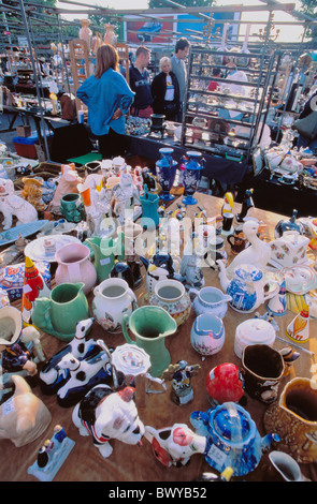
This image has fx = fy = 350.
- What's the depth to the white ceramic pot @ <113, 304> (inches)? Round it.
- Approximately 38 inches.
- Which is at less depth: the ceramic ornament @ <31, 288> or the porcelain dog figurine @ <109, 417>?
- Going with the porcelain dog figurine.
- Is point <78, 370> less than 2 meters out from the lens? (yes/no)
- yes
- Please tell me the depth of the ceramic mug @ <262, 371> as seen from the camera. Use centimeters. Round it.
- I'd estimate 90 centimeters.
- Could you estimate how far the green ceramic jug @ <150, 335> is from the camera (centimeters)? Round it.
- I'd estimate 90 centimeters.
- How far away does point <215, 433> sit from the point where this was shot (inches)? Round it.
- 29 inches.
